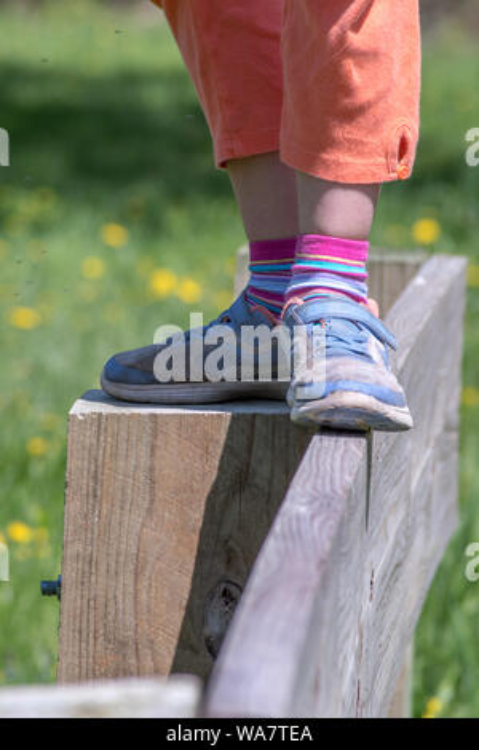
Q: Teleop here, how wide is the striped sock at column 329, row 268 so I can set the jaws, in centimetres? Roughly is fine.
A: 6 cm
